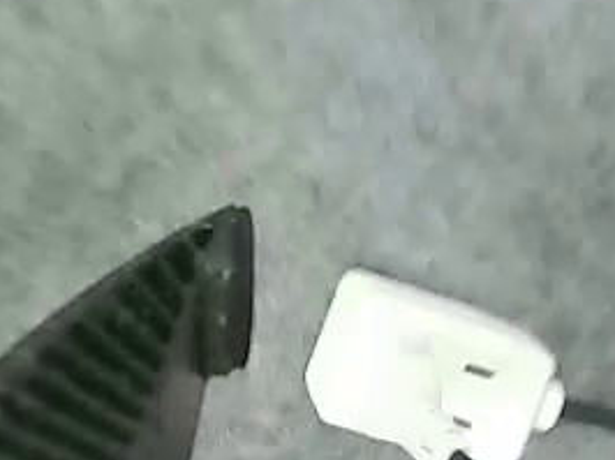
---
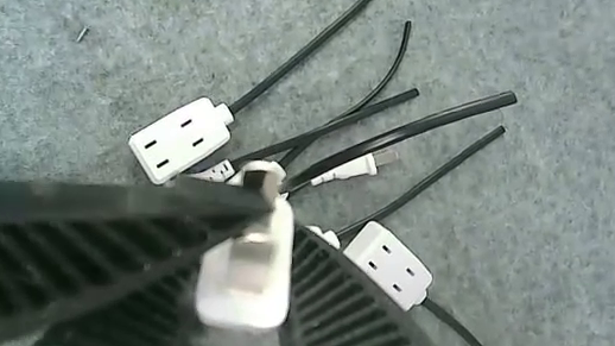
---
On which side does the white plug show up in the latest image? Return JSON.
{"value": "left"}
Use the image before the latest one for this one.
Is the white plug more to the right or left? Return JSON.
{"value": "right"}
